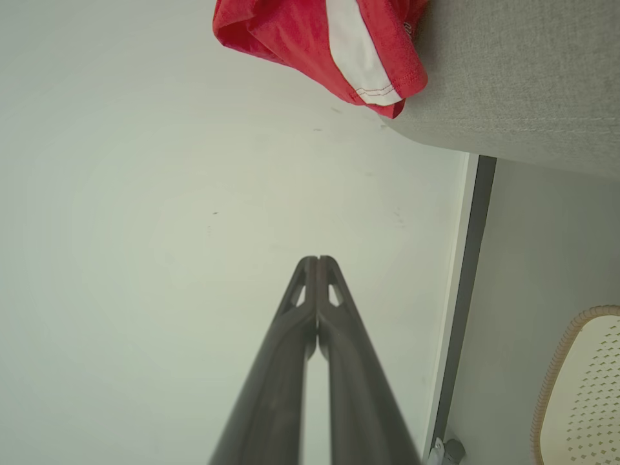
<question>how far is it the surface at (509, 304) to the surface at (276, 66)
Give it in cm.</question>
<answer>About 65.8 cm.</answer>
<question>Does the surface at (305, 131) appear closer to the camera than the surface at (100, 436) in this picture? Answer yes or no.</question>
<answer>Yes.</answer>
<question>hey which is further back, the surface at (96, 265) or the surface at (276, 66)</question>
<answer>The surface at (96, 265).</answer>
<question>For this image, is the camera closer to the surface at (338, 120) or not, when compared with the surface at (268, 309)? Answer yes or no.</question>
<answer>Yes.</answer>
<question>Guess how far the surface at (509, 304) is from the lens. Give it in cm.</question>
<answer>About 63.3 cm.</answer>
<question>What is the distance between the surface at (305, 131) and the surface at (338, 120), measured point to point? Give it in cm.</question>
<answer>About 6.4 cm.</answer>
